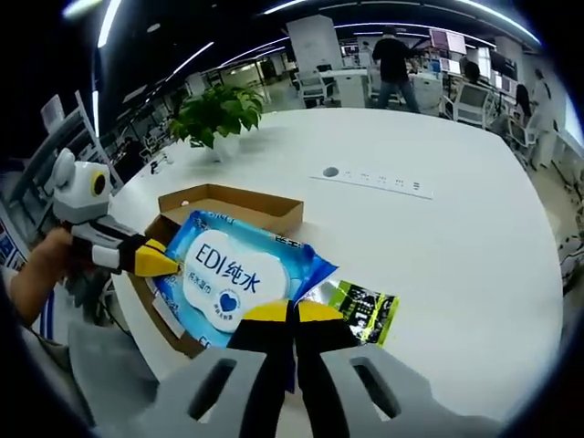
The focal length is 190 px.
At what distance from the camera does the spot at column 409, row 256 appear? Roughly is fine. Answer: about 10 inches
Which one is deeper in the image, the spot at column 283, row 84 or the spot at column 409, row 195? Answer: the spot at column 283, row 84
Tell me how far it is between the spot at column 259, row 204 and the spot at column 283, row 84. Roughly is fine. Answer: about 220 inches
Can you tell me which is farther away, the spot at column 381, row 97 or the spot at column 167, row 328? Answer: the spot at column 381, row 97
